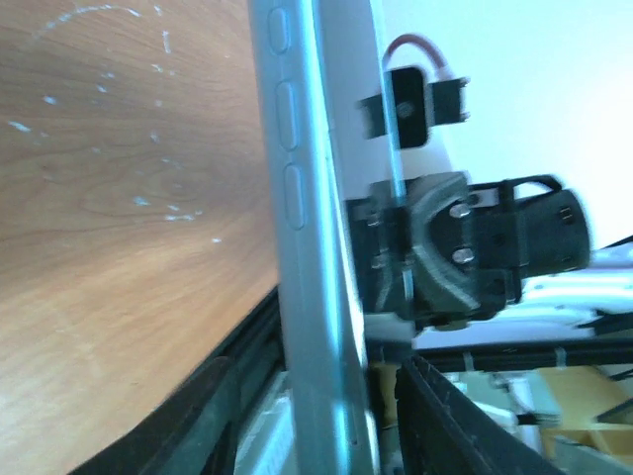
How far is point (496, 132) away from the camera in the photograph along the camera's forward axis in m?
0.687

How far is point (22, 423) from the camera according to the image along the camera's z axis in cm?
16.3

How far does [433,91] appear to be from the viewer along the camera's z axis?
0.197 metres

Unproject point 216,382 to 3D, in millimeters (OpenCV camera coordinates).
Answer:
(-20, 29, 78)

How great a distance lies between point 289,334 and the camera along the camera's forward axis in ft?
0.310

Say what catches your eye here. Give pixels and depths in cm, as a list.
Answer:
- case (312, 247): 9.1 cm

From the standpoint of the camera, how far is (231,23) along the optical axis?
437 mm

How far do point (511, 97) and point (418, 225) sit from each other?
2.179ft

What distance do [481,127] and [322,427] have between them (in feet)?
2.333

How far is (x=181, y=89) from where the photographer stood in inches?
12.60

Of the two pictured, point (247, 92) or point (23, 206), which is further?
point (247, 92)

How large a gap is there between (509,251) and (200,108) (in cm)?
27.9

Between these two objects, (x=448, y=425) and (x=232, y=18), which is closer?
(x=448, y=425)

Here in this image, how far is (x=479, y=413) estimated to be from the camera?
2.50 inches

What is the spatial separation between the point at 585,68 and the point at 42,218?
30.63 inches

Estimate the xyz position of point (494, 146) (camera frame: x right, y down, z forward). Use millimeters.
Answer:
(326, -165, 693)

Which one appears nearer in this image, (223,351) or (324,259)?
(324,259)

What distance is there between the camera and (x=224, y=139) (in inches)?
14.94
